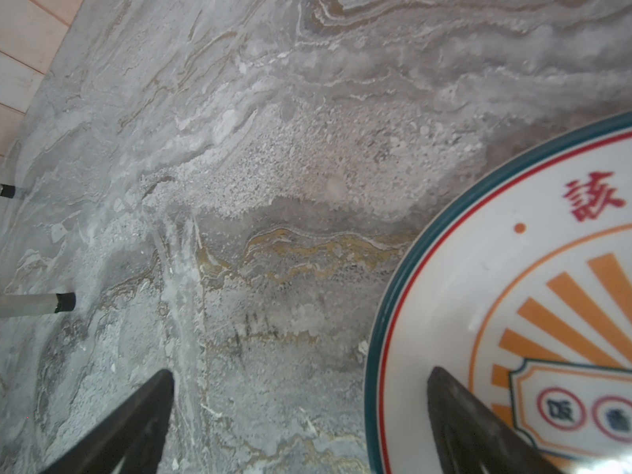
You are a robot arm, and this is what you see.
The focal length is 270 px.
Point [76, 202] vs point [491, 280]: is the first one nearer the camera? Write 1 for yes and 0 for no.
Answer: 0
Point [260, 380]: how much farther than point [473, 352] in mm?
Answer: 46 millimeters
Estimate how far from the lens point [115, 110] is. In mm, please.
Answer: 243 millimeters
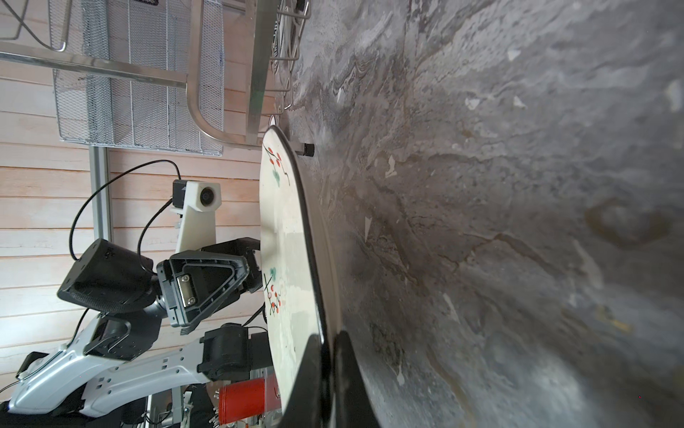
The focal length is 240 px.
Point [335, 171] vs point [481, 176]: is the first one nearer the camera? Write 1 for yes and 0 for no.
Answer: 0
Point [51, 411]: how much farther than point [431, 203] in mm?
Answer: 243 millimeters
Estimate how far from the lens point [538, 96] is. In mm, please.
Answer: 80 millimeters
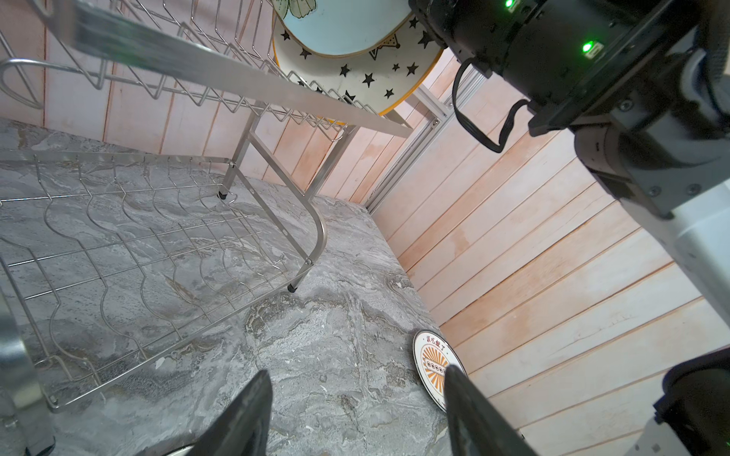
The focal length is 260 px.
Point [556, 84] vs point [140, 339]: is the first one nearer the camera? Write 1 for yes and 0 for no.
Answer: 1
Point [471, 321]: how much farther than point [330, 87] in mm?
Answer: 385 millimeters
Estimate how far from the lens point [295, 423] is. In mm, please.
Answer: 331 millimeters
